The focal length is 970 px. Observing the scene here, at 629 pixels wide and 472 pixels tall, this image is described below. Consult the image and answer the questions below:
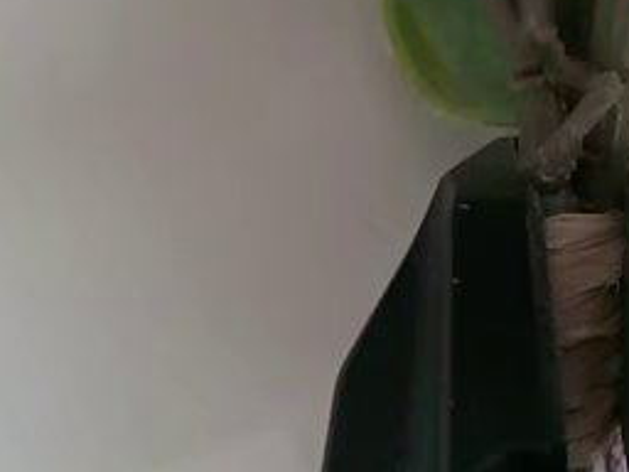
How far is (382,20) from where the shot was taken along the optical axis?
3.98 inches

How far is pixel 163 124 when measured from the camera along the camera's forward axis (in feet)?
0.34

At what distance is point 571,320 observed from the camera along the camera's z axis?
0.09 m

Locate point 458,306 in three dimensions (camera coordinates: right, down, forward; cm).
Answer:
(1.1, 0.5, 7.1)

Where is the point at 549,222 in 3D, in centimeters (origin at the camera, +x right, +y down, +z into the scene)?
(2.0, -0.1, 8.3)

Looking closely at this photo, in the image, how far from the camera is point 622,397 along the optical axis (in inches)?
3.35

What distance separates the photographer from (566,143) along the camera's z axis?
3.25 inches

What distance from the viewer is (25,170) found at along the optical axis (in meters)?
0.11

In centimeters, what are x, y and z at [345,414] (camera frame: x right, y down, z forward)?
(0.2, 1.2, 6.8)

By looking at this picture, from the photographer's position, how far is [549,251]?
0.250 feet

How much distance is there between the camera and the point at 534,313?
0.07 m

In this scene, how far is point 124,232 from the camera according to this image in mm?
108
